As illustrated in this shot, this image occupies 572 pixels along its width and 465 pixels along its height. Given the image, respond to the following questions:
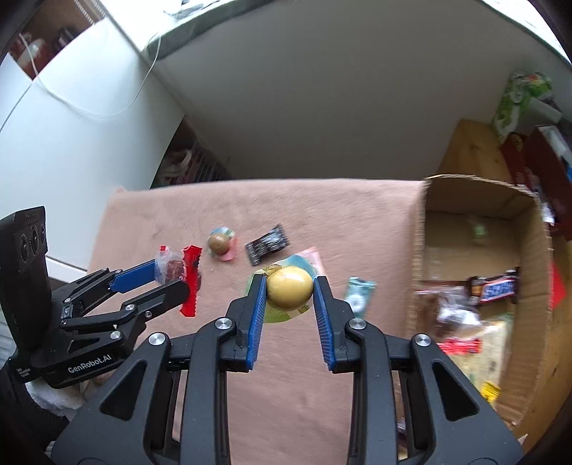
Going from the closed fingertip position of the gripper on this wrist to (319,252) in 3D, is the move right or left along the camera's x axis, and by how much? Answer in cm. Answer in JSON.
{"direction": "right", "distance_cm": 3.4}

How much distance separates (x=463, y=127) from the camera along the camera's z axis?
49.8 cm

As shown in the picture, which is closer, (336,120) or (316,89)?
(316,89)

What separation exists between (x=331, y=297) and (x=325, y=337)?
0.073 ft

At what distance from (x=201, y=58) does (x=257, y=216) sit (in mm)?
547

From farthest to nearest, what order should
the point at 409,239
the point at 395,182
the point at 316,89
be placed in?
the point at 316,89
the point at 395,182
the point at 409,239

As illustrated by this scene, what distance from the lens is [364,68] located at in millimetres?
456

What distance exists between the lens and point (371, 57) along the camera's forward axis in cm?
41.4

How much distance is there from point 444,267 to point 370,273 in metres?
0.08

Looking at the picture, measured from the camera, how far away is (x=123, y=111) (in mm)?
436

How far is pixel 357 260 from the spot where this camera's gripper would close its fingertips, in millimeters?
119

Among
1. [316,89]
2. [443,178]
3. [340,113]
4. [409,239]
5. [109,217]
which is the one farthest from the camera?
[340,113]

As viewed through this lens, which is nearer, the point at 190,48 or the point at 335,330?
the point at 335,330

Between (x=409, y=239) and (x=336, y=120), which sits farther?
(x=336, y=120)

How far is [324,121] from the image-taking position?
0.68 metres

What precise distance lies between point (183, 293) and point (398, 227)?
0.22 meters

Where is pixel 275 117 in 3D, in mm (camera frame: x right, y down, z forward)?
(-41, -371, 690)

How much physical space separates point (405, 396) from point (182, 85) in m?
0.82

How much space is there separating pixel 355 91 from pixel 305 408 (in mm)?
714

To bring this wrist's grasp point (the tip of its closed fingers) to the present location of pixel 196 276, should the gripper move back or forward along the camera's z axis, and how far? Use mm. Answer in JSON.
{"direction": "forward", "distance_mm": 27}

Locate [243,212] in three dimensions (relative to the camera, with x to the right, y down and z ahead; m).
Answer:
(-0.057, -0.018, 0.284)

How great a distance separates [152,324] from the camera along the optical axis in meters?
0.26

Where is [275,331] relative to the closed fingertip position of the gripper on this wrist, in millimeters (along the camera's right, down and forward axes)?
(-14, 77, 91)

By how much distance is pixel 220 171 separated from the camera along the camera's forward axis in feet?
3.25

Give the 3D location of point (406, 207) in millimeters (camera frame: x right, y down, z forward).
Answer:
(136, -21, 225)

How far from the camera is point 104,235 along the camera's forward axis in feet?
1.25

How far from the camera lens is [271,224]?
26.6 cm
